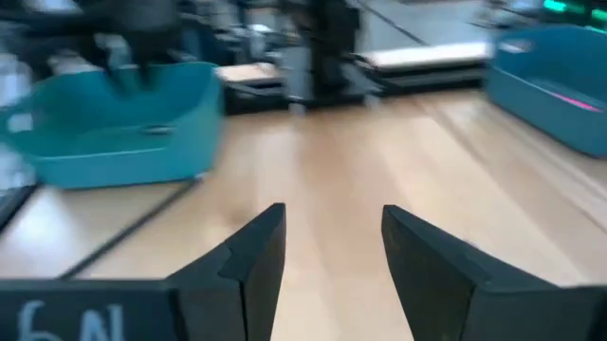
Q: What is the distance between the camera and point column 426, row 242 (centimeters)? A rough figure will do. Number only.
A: 8
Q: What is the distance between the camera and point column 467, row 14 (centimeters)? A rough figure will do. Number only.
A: 374
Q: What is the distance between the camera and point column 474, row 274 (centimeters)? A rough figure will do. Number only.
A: 6
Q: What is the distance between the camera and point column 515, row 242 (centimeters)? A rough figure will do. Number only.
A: 25
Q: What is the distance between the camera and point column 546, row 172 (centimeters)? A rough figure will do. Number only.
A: 32
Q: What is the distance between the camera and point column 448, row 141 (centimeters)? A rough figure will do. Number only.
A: 37
